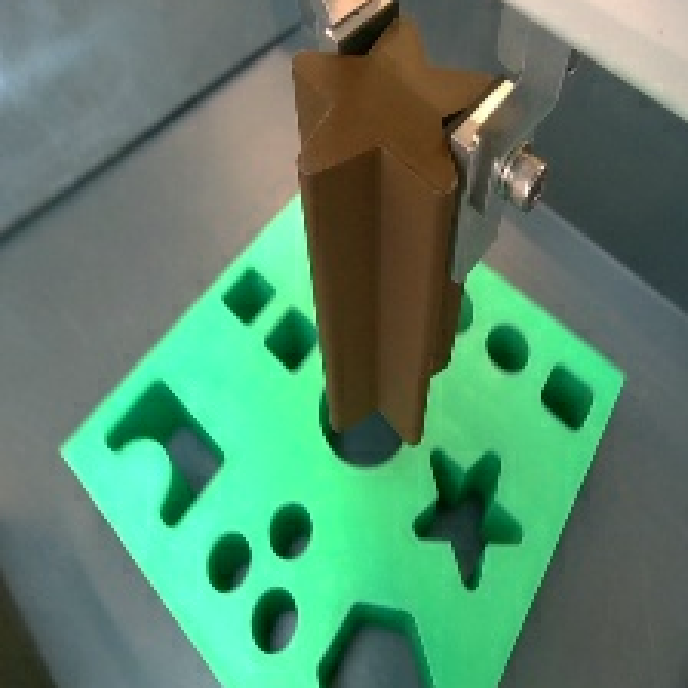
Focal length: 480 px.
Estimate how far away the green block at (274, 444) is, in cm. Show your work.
Physical size ≈ 24.4 cm
Opposite edges: (123, 381), (548, 560)
Size in pixels = √((548 - 123)² + (560 - 381)²) = 461 px
Distance = focal length × physical size / size in pixels = 480 × 24.4 / 461 = 25.4 cm
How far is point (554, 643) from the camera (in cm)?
26.7
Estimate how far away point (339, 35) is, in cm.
13.6
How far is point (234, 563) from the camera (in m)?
0.26
